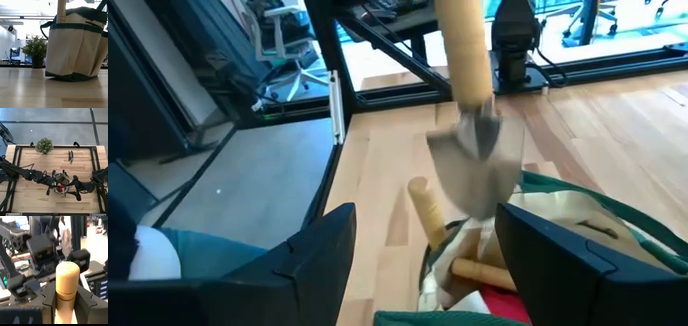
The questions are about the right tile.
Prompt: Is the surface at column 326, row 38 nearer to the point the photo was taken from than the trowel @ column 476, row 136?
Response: No

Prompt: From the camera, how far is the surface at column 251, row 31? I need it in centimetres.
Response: 234.9 centimetres

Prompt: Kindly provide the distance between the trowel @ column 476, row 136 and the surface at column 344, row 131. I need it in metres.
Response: 0.517 metres

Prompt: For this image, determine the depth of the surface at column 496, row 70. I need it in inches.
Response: 24.9 inches

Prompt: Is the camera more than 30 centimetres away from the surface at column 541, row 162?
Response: Yes

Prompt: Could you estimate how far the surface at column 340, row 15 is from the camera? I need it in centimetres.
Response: 54.0 centimetres

